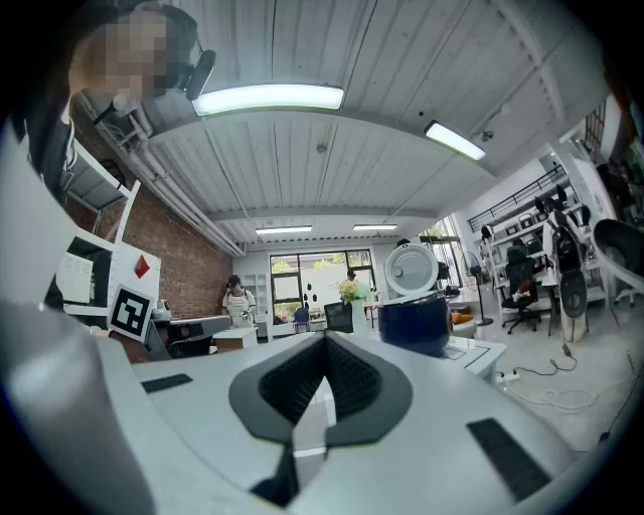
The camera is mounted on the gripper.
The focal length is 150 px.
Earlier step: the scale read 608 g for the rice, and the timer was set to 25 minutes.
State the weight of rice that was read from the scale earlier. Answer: The scale read 608 g for the rice.
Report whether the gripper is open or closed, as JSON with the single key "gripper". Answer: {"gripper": "closed"}
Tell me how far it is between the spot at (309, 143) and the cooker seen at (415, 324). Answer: 2.11m.
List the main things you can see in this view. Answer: I can see a black gripper, a white table, a navy blue round container, flowers, a black-and-white square marker, chairs, shelves, a brick wall and ceiling lights.
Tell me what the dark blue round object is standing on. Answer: On the white table
